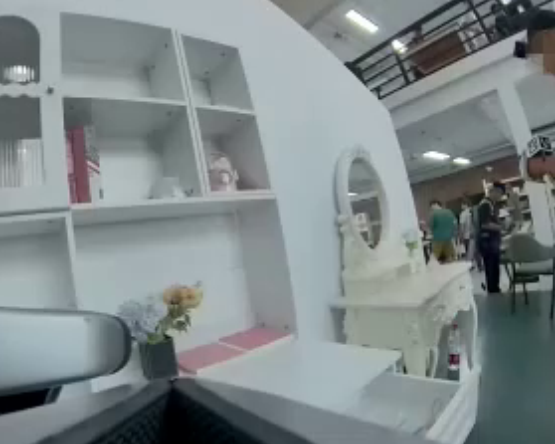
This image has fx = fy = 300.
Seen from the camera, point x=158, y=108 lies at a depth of 839 mm.
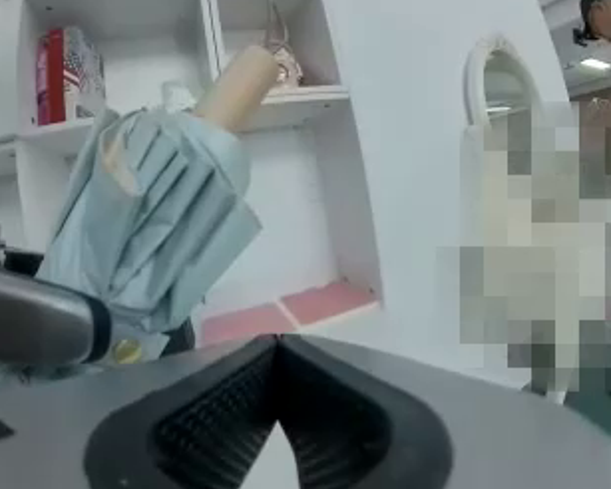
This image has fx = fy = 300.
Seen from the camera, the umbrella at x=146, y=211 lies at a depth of 96 mm.
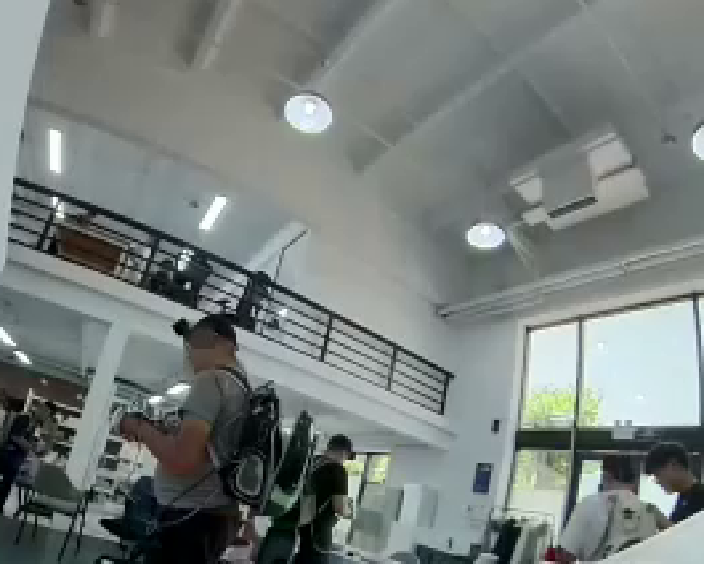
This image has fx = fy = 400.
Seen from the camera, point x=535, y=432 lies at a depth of 5613 mm.
